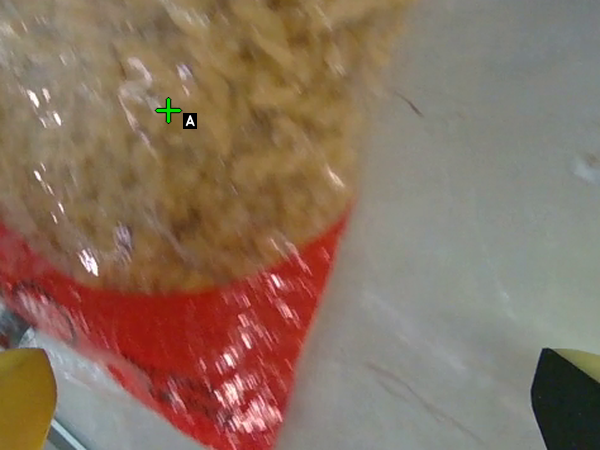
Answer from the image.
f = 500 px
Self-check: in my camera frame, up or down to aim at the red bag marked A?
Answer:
up
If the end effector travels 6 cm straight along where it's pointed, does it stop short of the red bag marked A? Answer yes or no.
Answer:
no
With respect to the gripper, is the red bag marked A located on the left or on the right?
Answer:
left
